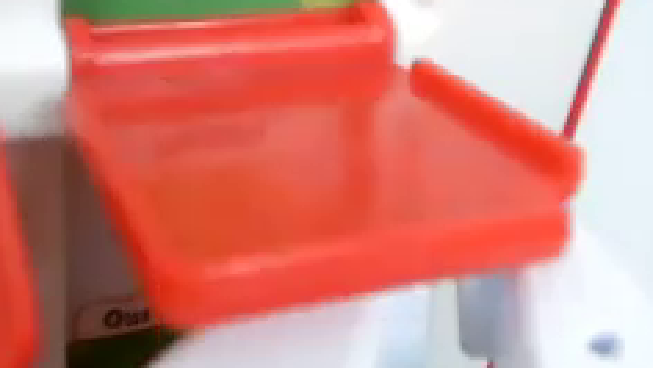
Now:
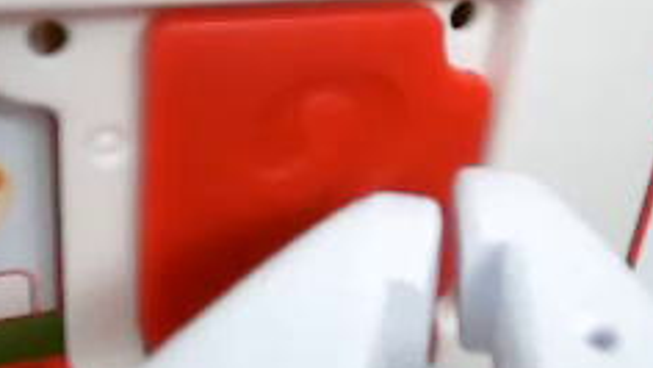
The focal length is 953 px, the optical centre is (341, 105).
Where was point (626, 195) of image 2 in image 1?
out of view
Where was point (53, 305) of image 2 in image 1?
out of view
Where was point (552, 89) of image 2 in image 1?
out of view
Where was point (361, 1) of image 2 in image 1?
out of view
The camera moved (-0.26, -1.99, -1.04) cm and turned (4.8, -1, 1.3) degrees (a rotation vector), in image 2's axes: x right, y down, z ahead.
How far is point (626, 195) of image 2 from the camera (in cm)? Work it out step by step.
In image 1: out of view, so can't triangulate
Estimated depth ≈ 8.6 cm
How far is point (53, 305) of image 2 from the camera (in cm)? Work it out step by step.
In image 1: out of view, so can't triangulate
Estimated depth ≈ 7.9 cm
